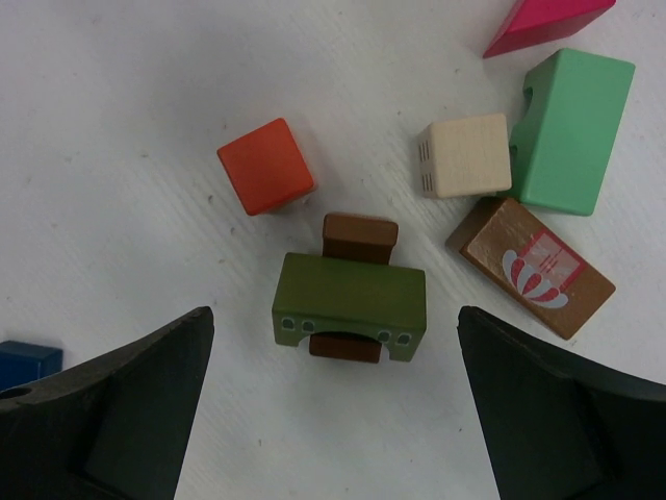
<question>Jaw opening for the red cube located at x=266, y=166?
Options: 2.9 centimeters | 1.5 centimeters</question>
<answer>2.9 centimeters</answer>
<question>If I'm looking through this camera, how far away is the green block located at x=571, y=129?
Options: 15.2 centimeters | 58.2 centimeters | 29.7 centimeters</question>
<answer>15.2 centimeters</answer>
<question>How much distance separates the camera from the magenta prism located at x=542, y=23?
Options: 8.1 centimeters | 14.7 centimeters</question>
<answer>14.7 centimeters</answer>
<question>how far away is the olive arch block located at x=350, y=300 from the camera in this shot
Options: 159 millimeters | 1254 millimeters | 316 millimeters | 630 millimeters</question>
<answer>159 millimeters</answer>
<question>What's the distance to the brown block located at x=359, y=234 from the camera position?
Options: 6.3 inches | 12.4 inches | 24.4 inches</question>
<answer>6.3 inches</answer>
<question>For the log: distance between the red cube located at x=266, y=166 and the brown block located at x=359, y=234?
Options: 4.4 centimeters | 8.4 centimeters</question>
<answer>4.4 centimeters</answer>
